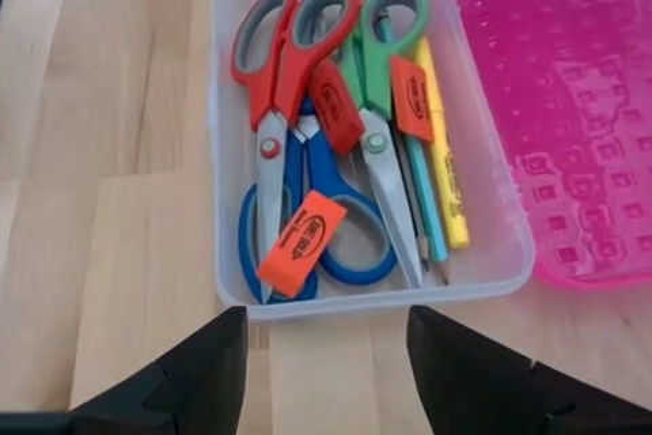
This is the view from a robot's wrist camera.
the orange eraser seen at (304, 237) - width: 0.8 in.
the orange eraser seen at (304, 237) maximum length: 1.9 in.
